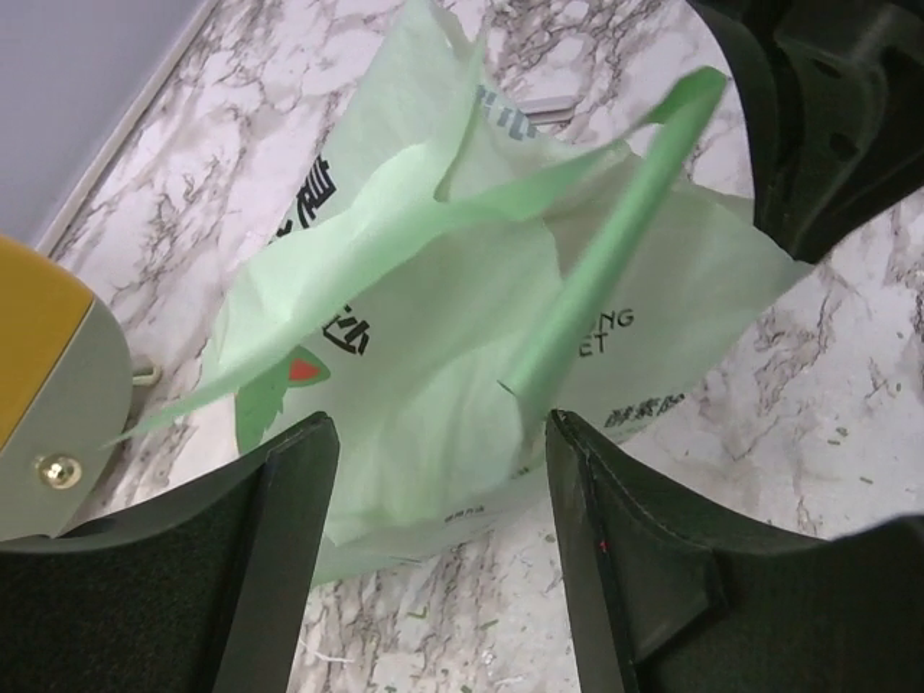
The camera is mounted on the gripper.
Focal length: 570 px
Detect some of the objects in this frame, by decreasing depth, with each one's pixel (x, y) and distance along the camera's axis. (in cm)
- gray metal object: [77, 78]; 52.1 cm
- gray metal object: [552, 110]; 44.3 cm
- gray metal object: [54, 458]; 36.0 cm
- yellow and white device: [67, 378]; 35.6 cm

